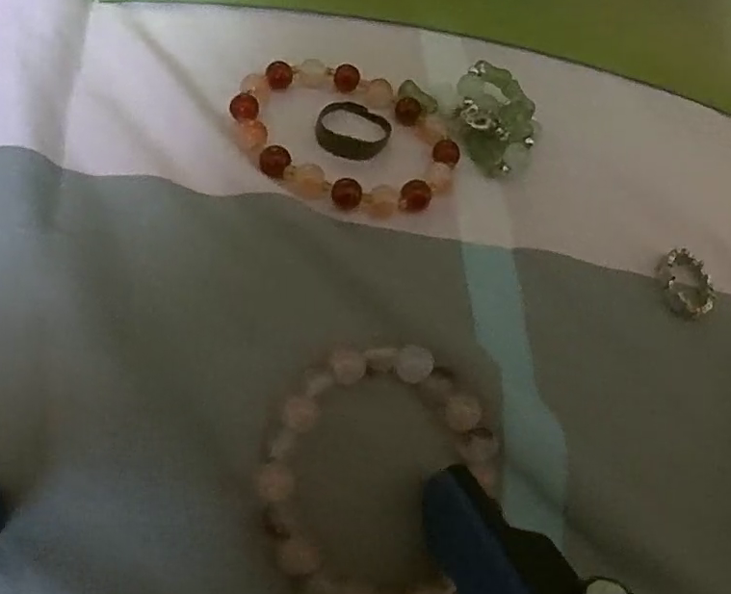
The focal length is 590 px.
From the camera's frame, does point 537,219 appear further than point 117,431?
Yes

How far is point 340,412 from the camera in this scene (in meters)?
0.122

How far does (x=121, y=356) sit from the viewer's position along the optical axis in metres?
0.115

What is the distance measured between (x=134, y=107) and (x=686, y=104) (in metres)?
0.214

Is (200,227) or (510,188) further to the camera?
(510,188)

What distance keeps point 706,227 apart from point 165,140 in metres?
0.177

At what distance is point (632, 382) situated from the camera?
0.474 feet

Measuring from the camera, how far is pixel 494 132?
16.5cm

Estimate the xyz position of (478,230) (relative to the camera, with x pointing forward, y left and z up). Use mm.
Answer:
(154, -30, 17)

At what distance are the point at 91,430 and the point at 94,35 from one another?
12.4 cm

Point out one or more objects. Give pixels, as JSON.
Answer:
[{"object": "dark ring", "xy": [352, 141]}, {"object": "small silver ring", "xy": [685, 283]}, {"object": "pale green bracelet", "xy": [495, 119]}, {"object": "pink bead bracelet", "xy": [379, 485]}]

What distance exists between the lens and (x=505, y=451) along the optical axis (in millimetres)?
127

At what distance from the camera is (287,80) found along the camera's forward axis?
0.530 feet

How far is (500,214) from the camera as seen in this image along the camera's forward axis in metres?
0.158

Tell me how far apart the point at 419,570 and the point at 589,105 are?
0.531 ft

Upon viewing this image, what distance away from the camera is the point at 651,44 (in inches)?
7.62

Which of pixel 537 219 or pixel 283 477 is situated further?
pixel 537 219

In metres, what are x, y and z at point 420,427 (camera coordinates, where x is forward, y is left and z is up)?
(0.125, -0.012, -0.028)
